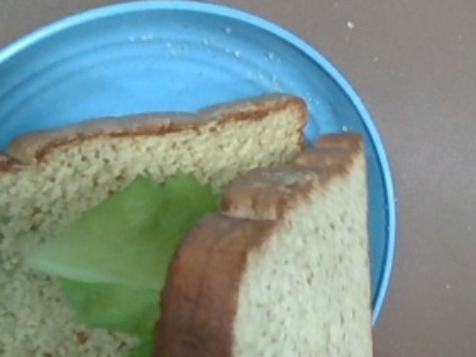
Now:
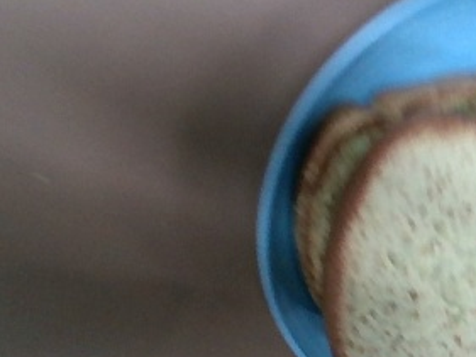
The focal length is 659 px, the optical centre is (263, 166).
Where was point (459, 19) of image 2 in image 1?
[103, 59]
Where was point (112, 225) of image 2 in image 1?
out of view
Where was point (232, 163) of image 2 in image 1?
out of view
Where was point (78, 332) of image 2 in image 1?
out of view
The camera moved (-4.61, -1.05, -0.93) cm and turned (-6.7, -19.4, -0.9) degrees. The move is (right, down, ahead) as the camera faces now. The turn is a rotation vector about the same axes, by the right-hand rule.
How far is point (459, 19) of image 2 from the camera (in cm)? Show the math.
In image 1: (103, 59)
Lens distortion: small
Without the rotation = (103, 59) rotated by (6.7, 19.4, 0.9) degrees = (331, -20)
Parallax in x = 331 - 459 = -128 px
Pixels from centre = 331 - 263 = 68 px
Depth = (focal length * move right - pixels from centre * move ahead) / parallax = (659 * (-4.61) - 68 * (-0.93)) / (-128) = (-3037.99 - (-63.24)) / (-128) = -2974.75 / (-128) = 23.2 cm
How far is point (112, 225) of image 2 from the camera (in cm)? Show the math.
In image 1: out of view, so can't triangulate
Depth by eye ≈ 24.9 cm
